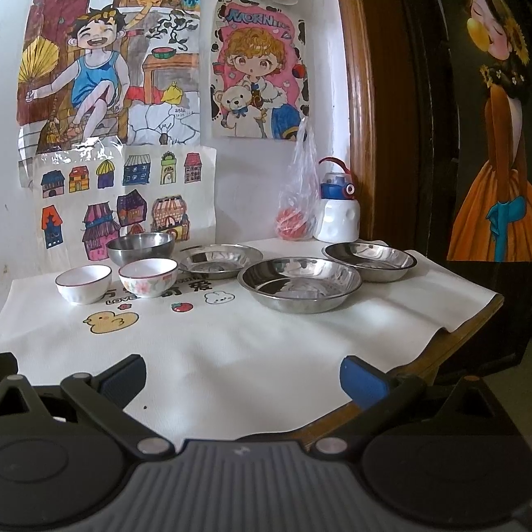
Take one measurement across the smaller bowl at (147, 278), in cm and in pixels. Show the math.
Real size: about 7.9 cm
Edges: (119, 278), (176, 278)
Size in the image = 176 - 119 = 57 px
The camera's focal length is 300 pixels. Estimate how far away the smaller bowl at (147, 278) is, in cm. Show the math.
Depth = focal length * real size / size in the image = 300 * 7.9 / 57 = 41.6 cm
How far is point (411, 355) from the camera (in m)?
0.259
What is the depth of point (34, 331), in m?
0.312
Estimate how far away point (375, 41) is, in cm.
51.8
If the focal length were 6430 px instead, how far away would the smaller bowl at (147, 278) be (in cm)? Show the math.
Depth = focal length * real size / size in the image = 6430 * 7.9 / 57 = 891.2 cm
